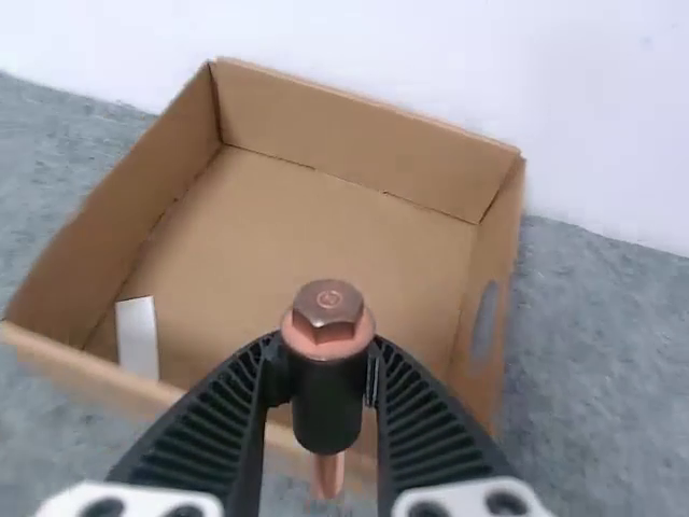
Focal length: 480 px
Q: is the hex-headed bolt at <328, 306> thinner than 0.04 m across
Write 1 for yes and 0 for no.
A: 1
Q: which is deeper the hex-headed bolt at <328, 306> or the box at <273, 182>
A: box
